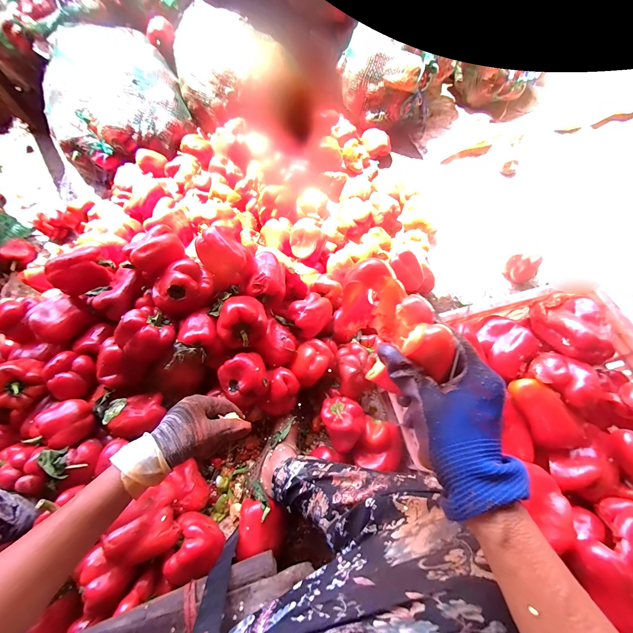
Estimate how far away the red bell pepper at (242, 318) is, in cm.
55.2
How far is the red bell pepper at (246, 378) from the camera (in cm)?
54.5
